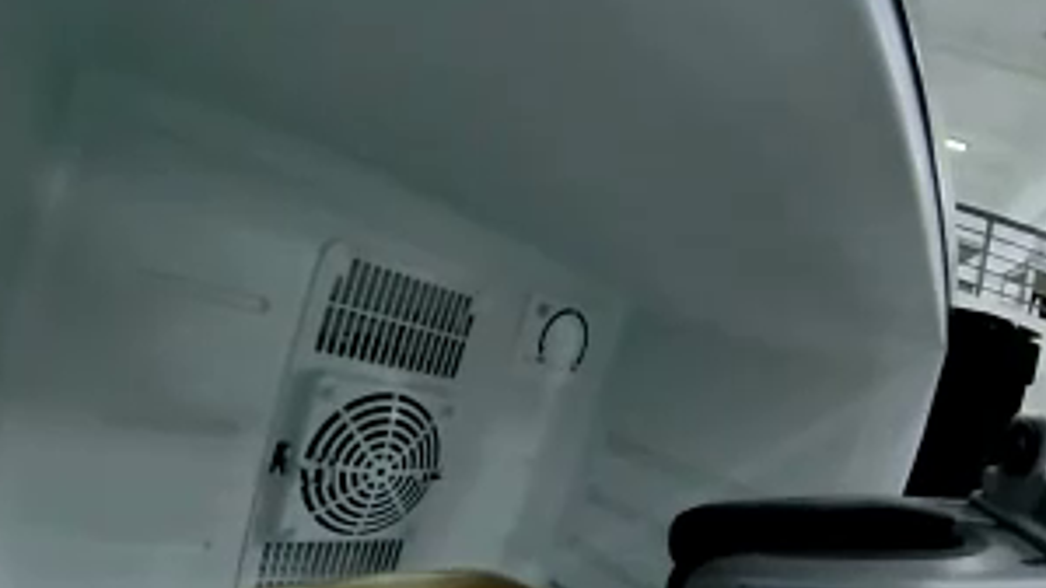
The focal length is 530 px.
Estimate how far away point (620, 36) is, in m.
0.083
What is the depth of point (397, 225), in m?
0.251
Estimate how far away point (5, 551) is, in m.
0.170
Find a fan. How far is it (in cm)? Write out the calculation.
Pixel: (369, 463)
Opposite edges: (313, 520), (425, 409)
Size in pixels = √((425 − 313)² + (520 − 409)²) = 158 px
True size ≈ 8.2 cm
Distance = focal length × true size / size in pixels = 530 × 8.2 / 158 = 27.5 cm
